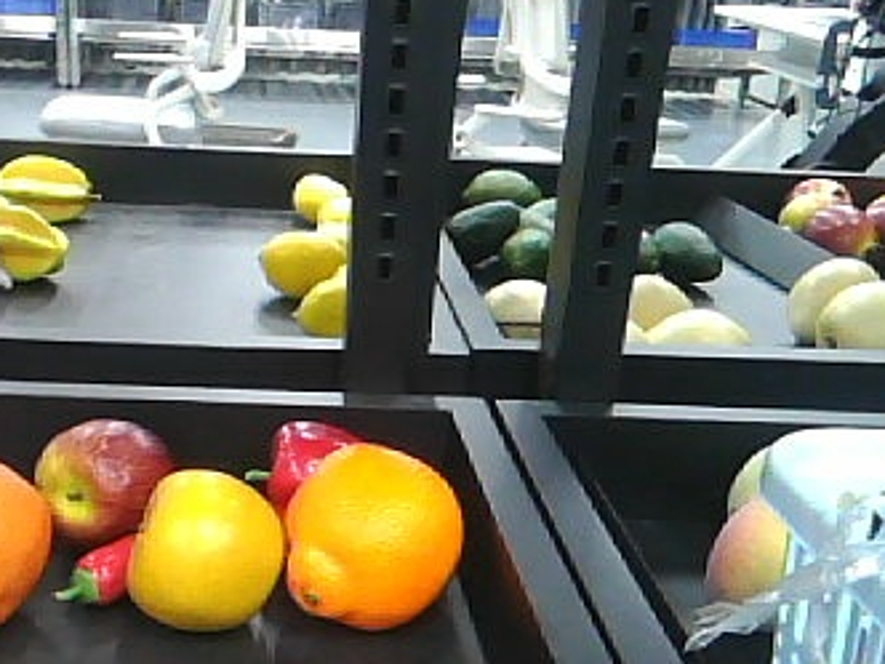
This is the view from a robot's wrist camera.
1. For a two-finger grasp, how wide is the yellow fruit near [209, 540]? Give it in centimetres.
About 7.4 centimetres across.
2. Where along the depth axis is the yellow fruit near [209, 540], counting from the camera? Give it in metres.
Its depth is about 0.642 metres.
